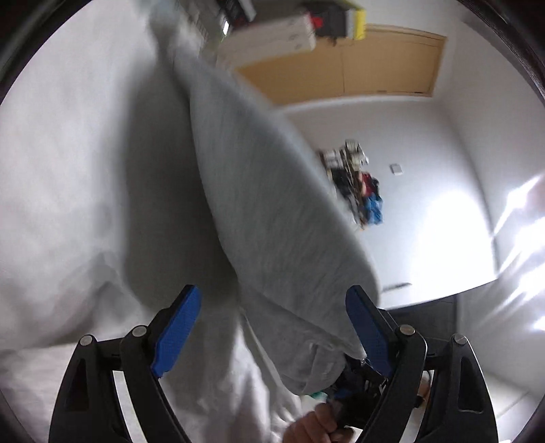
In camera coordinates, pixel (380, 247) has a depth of 159.5 centimetres.
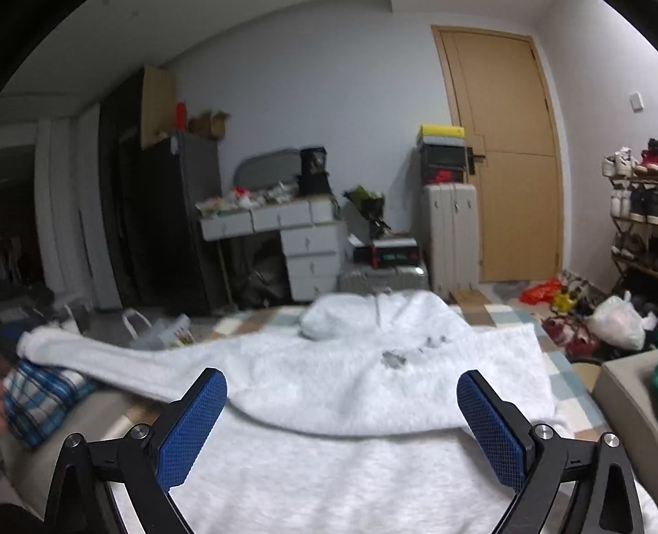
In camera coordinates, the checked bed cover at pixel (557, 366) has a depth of 31.5 centimetres.
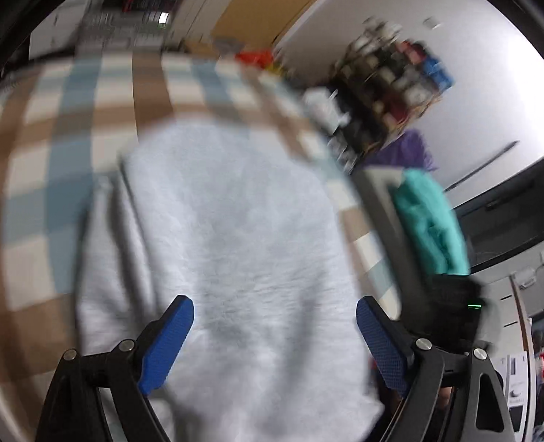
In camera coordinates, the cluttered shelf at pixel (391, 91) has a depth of 104.0 centimetres.
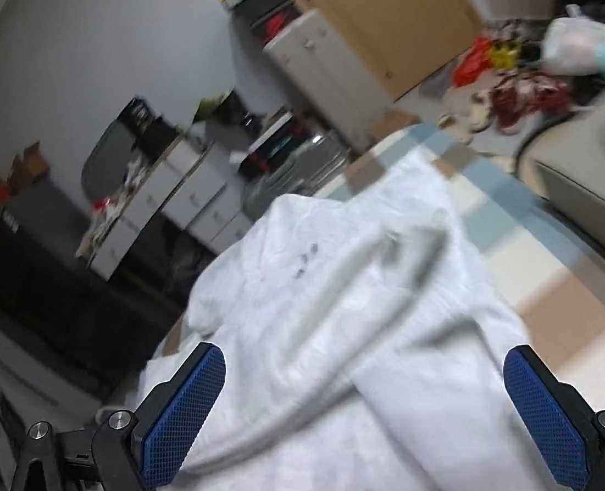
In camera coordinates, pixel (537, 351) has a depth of 16.4 centimetres.
